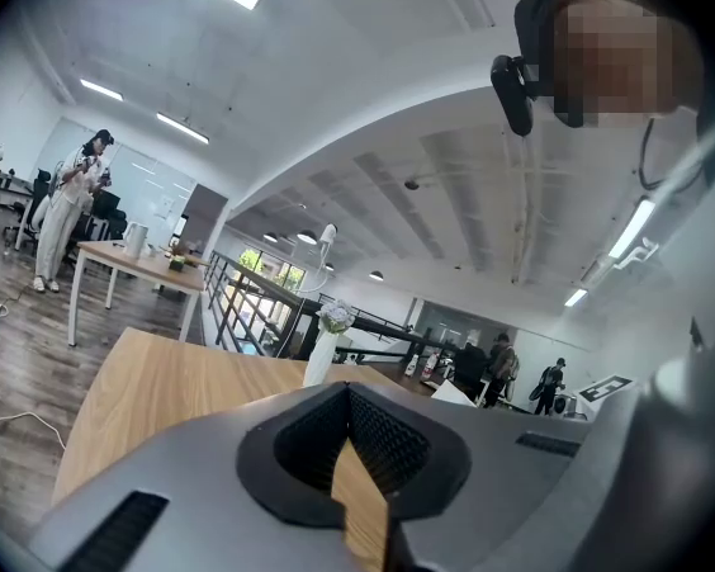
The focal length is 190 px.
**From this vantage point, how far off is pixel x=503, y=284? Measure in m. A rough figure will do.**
Roughly 4.72 m.

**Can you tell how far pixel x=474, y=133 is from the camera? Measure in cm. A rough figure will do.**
That's 186 cm.

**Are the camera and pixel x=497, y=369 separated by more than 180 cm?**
Yes.

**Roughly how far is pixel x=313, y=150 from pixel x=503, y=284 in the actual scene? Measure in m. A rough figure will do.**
My estimate is 5.68 m.

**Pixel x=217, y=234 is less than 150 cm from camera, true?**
No.

